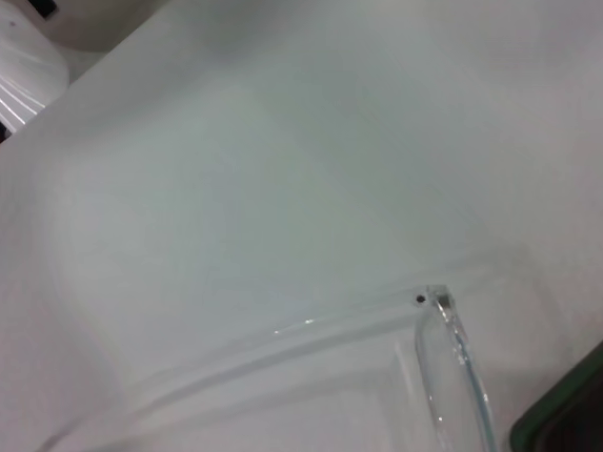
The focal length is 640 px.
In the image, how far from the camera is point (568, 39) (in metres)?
0.22

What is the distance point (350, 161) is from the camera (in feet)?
0.71

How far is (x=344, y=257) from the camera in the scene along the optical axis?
215 mm

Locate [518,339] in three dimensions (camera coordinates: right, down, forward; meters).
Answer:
(0.072, 0.038, 0.216)

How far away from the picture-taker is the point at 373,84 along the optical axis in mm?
219

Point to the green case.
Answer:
(582, 422)

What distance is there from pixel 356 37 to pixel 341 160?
44 millimetres

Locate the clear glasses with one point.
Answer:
[456,364]

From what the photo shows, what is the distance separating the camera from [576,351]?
0.22 meters

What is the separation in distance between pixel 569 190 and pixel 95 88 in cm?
17.1

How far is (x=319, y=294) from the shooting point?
8.43 inches

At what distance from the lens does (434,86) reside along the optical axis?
0.22 meters

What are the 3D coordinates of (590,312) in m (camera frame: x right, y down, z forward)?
(0.097, 0.029, 0.217)

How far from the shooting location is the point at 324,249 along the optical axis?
215 millimetres

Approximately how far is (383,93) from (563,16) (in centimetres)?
6.7

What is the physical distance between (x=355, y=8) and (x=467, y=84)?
0.05 metres
